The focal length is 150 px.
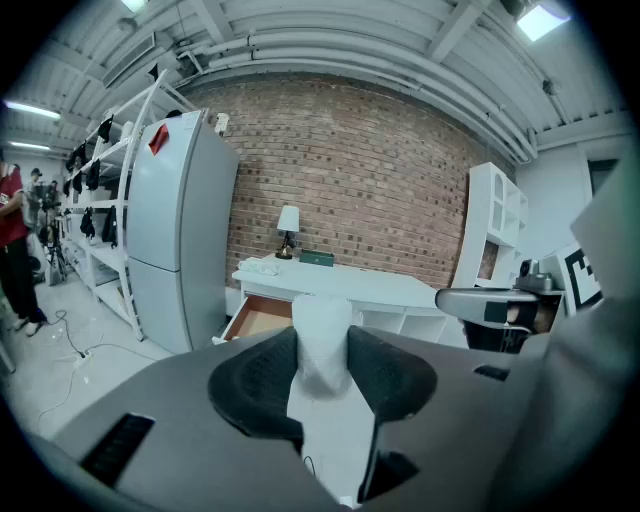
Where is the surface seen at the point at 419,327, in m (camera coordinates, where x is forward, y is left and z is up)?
(0.795, -0.638, -0.463)

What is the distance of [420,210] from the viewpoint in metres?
1.231

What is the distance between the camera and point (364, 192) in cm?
119.9

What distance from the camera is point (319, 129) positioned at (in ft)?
3.608

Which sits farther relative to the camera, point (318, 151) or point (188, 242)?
point (318, 151)

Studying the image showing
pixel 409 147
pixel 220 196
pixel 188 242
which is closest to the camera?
pixel 188 242

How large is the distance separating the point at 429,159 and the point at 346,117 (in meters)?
0.902

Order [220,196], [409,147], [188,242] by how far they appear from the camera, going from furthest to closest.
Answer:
[409,147] → [220,196] → [188,242]

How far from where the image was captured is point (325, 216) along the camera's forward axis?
1224 mm

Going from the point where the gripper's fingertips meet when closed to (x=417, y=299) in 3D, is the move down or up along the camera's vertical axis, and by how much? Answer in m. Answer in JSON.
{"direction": "down", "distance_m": 0.199}

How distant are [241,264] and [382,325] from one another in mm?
848

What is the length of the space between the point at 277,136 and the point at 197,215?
3.110 ft

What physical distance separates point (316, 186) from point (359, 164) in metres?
0.425

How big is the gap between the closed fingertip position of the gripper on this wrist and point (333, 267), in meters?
1.027

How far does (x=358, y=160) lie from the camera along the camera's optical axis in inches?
45.37

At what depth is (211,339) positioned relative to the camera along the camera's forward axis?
1027 millimetres

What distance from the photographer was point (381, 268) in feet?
4.275

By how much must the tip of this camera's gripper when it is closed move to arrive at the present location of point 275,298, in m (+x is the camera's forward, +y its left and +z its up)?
(0.627, 0.228, -0.172)

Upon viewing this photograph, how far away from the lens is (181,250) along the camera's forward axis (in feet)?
2.197

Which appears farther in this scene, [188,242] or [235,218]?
[235,218]

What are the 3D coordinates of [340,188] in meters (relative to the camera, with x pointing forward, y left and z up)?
(1.190, -0.182, 0.551)

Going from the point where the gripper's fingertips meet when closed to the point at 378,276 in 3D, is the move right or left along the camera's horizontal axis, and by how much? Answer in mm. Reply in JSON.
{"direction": "right", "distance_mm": 442}

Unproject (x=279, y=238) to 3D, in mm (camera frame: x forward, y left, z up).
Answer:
(1246, 330, 135)

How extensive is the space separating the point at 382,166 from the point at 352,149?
302mm

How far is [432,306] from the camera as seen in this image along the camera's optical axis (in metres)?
0.690

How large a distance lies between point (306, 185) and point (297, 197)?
0.125 m

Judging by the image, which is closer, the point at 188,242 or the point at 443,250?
the point at 188,242
